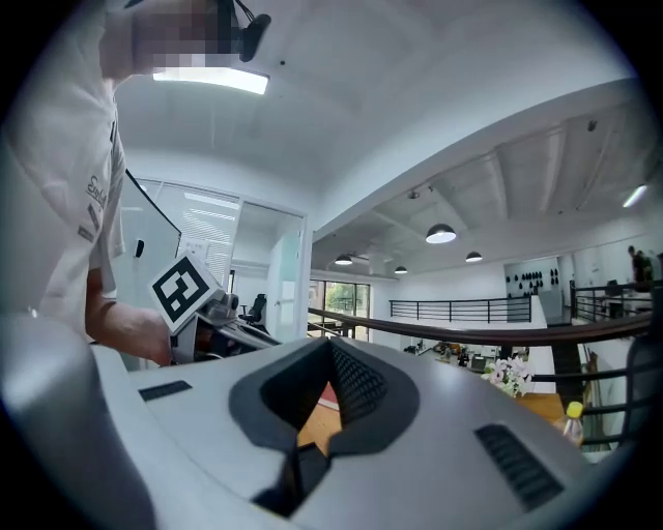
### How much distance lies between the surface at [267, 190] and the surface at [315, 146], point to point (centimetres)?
Approximately 119 cm.

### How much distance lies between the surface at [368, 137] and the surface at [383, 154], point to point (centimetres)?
Approximately 54 cm.

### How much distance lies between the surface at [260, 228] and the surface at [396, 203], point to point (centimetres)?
Approximately 406 cm.

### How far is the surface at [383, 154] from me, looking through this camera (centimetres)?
Roughly 137 cm from the viewpoint.

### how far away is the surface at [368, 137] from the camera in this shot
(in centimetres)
Approximately 163 cm.

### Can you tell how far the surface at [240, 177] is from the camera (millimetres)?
1879 mm or so.

